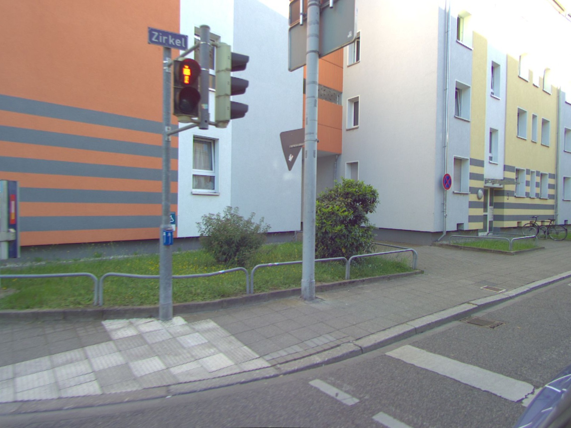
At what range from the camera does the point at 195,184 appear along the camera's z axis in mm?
9714

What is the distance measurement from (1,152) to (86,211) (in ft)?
6.03

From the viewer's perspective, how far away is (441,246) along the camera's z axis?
1248cm

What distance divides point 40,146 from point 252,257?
4838 mm

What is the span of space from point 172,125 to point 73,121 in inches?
166

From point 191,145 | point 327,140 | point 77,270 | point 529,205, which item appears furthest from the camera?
point 529,205

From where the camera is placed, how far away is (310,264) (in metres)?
7.20

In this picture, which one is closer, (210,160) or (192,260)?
(192,260)

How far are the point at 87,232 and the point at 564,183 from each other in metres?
24.4

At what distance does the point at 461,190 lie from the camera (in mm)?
13868

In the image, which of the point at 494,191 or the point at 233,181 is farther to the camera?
the point at 494,191

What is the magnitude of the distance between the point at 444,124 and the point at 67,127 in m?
11.9

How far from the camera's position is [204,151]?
9.98 meters

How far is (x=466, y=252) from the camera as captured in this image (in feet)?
36.7

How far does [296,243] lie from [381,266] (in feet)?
9.96

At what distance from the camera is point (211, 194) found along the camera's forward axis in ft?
32.1

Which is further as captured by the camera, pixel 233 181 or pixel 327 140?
pixel 327 140

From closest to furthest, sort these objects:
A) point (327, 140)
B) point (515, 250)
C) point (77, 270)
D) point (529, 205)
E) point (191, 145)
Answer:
point (77, 270) → point (191, 145) → point (515, 250) → point (327, 140) → point (529, 205)

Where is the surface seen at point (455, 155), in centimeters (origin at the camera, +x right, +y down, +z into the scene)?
(640, -212, 1361)

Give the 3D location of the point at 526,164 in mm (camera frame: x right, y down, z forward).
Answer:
(11675, -2309, 17651)

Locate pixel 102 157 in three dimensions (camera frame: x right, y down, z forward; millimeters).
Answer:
(-4126, -1212, 7802)

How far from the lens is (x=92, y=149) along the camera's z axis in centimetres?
764

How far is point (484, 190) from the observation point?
48.6 ft
